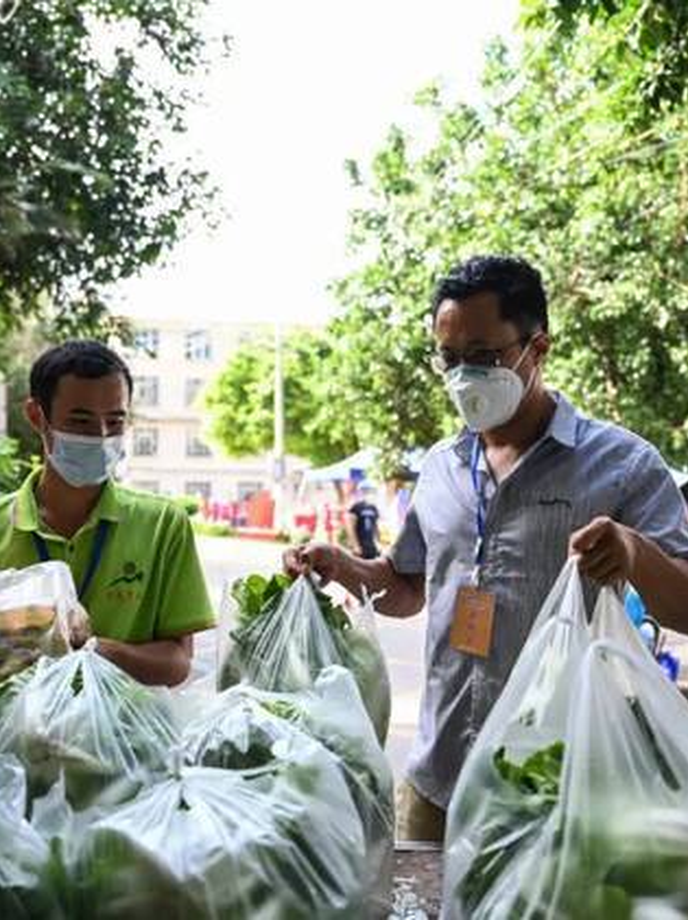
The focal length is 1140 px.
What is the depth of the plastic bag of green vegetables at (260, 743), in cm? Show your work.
Endpoints: (187, 726), (382, 915)
Actual size ≈ 32.8 cm
Apparent size = √((382 - 187)² + (915 - 726)²) = 272 px
Depth = focal length · actual size / apparent size = 1140 · 32.8 / 272 = 137.5 cm
